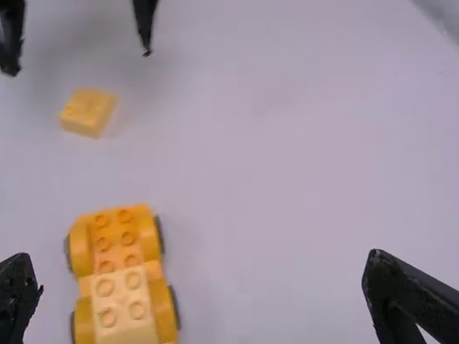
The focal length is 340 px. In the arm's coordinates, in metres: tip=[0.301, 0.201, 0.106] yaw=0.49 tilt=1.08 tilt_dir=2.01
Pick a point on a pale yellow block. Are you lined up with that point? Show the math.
Pale yellow block: at (87, 111)
Going straight down, the gripper lands at: (182, 329)
Error right in the picture ≈ -0.082 m
Error up in the picture ≈ 0.159 m
Picture right, in the arm's axes = (cos(yaw), sin(yaw)) = (cos(0.49), sin(0.49)) = (0.882, 0.471)
Picture up, in the arm's axes = (-sin(yaw), cos(yaw)) = (-0.471, 0.882)
Move = error right * picture right + error up * picture up = -0.082 * (0.882, 0.471) + 0.159 * (-0.471, 0.882) = (-0.147, 0.102) m
Target = tip + move = (0.301, 0.201) + (-0.147, 0.102) = (0.154, 0.303) m
Distance to move = sqrt((-0.147)^2 + 0.102^2) = 0.179 m
Lined up (within 0.02 m)? 0.179 >= 0.02, so no
